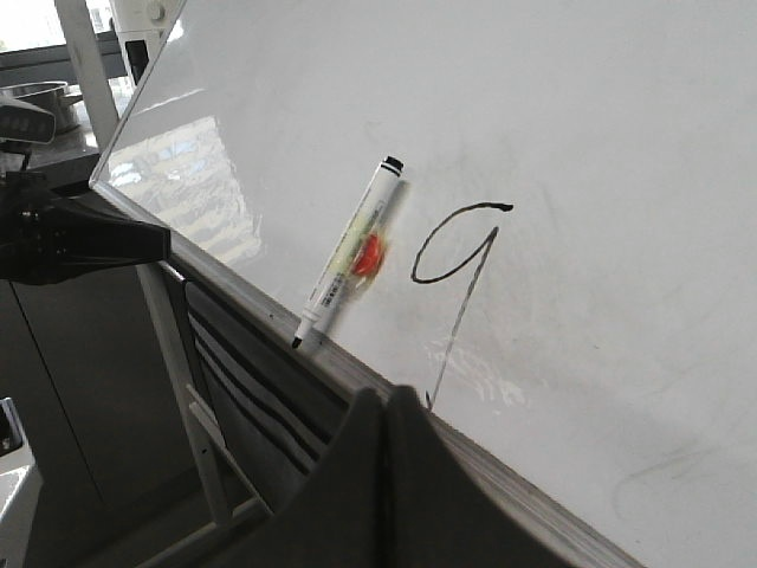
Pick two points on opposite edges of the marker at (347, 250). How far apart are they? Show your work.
Physical span ≈ 13.5 cm
Endpoints: (300, 343), (395, 160)
Apparent span = √((395 − 300)² + (343 − 160)²) = 206 px
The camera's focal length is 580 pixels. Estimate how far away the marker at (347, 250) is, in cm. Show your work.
Depth = focal length × physical span / apparent span = 580 × 13.5 / 206 = 38.0 cm
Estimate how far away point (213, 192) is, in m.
0.576
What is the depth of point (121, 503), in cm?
128.5
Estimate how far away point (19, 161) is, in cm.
41.2
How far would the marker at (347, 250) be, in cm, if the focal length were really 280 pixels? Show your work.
Depth = focal length × physical span / apparent span = 280 × 13.5 / 206 = 18.3 cm
